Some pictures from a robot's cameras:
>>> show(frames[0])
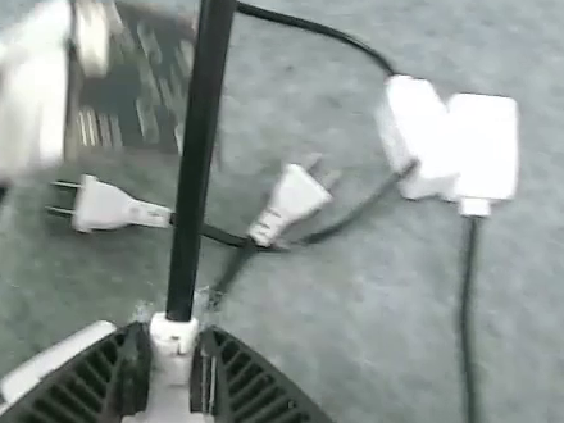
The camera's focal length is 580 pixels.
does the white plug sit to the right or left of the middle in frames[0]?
right
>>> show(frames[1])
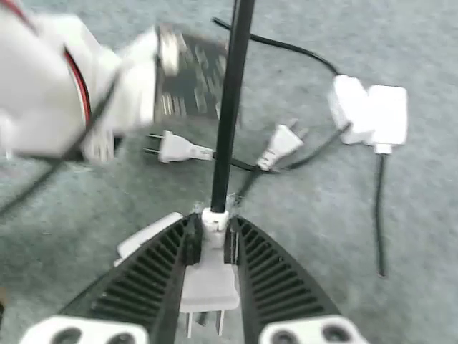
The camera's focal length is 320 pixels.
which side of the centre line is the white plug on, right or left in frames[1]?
right
